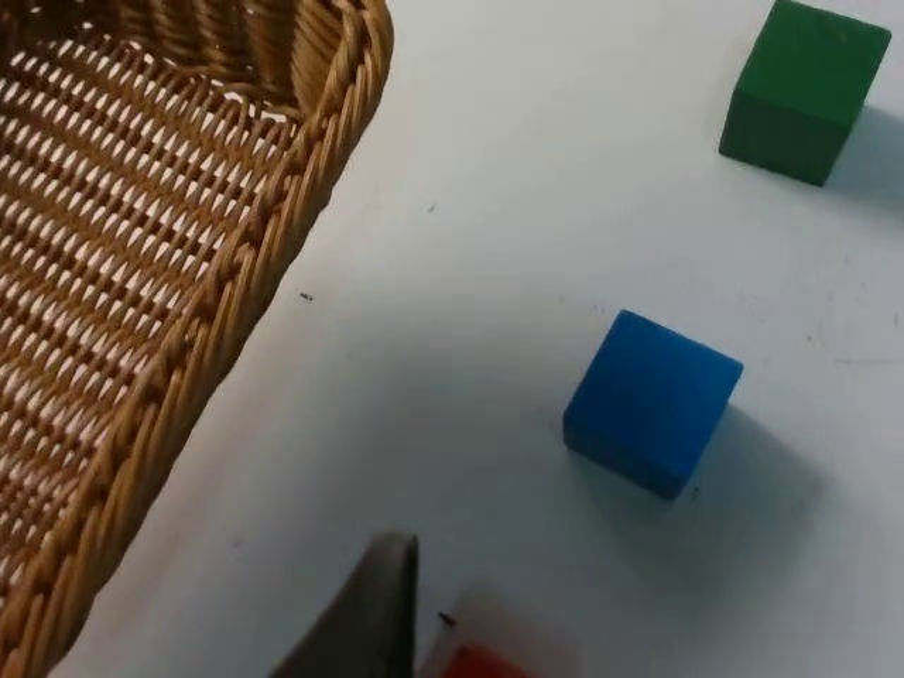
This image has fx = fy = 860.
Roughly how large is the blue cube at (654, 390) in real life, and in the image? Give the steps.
True span ≈ 6.2 cm
Edge pixels: (613, 470), (683, 336)
Span in pixels = √((683 - 613)² + (470 - 336)²) = 151 px
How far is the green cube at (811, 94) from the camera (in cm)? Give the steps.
True span ≈ 4.8 cm
Edge pixels: (745, 67), (857, 114)
Span in pixels = √((857 - 745)² + (114 - 67)²) = 121 px
Depth = focal length × true span / span in pixels = 860 × 4.8 / 121 = 34.1 cm
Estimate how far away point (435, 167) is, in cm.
42.2
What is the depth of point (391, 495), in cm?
37.3
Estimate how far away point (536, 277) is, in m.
0.40
